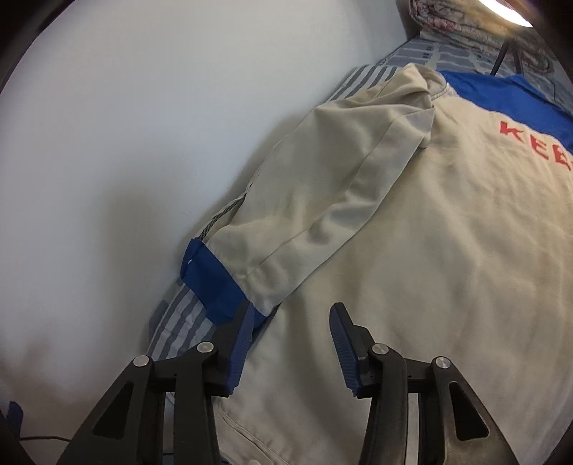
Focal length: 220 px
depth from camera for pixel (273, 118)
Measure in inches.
14.8
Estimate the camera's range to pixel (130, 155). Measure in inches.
8.9
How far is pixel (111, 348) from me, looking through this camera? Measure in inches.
10.9
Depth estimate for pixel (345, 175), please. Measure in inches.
8.8
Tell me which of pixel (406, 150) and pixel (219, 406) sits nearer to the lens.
pixel (219, 406)
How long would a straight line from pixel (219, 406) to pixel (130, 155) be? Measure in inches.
12.8
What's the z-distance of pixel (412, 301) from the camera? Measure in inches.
5.8
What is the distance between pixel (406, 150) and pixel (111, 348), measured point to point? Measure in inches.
21.5
